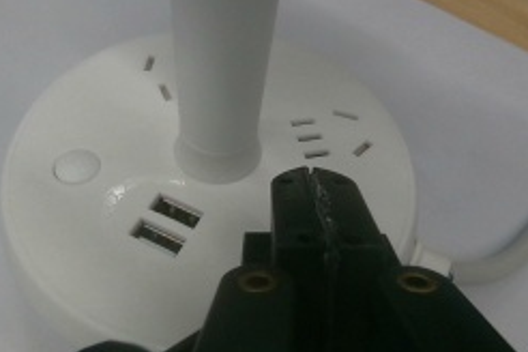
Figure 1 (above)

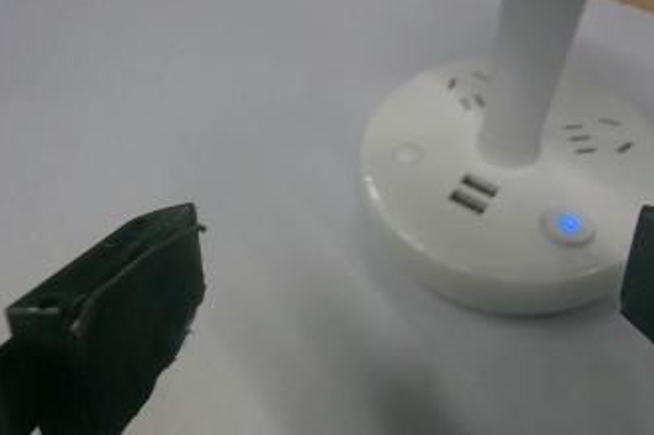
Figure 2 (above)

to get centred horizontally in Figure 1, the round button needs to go right.
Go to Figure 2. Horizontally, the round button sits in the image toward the right.
